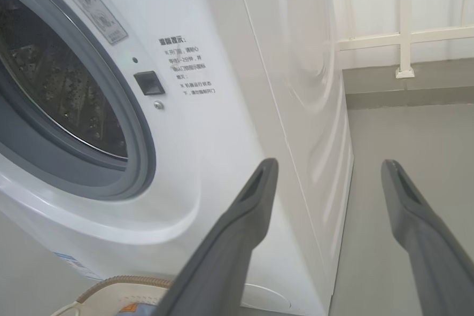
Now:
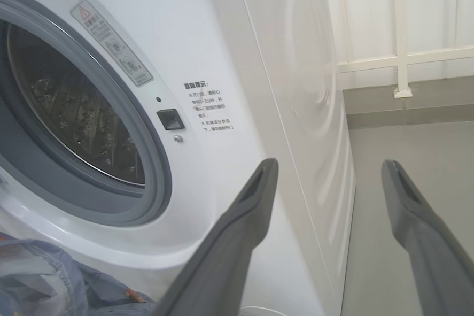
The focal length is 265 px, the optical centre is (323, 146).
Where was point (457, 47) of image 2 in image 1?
[463, 26]
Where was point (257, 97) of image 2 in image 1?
[243, 58]
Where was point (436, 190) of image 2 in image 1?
[435, 173]
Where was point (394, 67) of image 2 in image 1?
[396, 45]
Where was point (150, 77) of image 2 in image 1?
[124, 34]
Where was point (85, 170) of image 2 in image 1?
[70, 142]
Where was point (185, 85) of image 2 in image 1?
[160, 40]
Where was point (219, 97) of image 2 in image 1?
[198, 55]
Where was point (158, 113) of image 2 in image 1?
[136, 75]
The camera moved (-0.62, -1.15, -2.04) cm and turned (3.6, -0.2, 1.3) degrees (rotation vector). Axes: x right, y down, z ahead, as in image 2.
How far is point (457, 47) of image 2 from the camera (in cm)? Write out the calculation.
Same point in image 1: (463, 26)
Lens distortion: small
Without the rotation = (463, 26) rotated by (-3.6, 0.2, -1.3) degrees = (458, 42)
Parallax in y = 42 - 47 = -5 px, too small to triangulate
Depth by eye ≈ 97.3 cm
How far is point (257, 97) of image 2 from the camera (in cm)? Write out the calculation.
Same point in image 1: (243, 58)
Lens distortion: small
Without the rotation = (243, 58) rotated by (-3.6, 0.2, -1.3) degrees = (244, 78)
Parallax in y = 78 - 97 = -19 px
Pixels from centre = 78 - 146 = -68 px
Depth = (focal length · move down - pixels from centre · move ahead) / parallax = (265 · (-1.15) - (-68) · (-2.04)) / (-19) = (-304.75 - 138.72) / (-19) = -443.47 / (-19) = 23.3 cm
